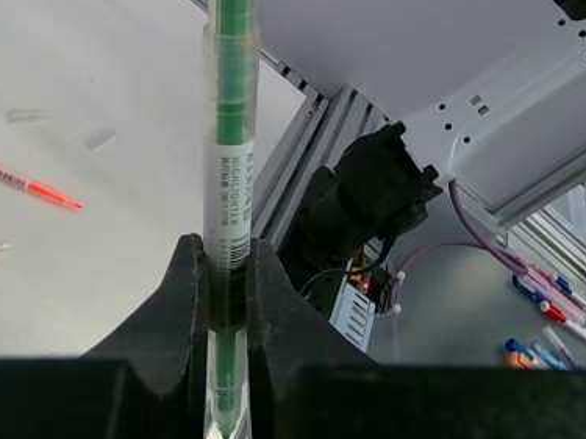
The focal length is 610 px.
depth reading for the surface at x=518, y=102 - 19.3in.
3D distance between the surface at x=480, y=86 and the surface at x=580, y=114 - 14.1in.
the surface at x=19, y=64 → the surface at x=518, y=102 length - 16.6in.
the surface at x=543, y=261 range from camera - 36.2in.
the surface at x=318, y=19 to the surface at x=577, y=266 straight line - 21.9in.
